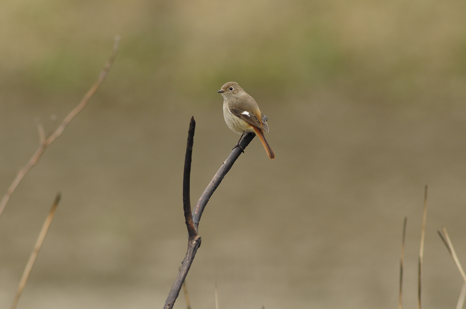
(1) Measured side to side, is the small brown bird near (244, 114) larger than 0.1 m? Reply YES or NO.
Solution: NO
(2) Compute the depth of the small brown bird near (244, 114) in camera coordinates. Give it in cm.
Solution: 104.8 cm
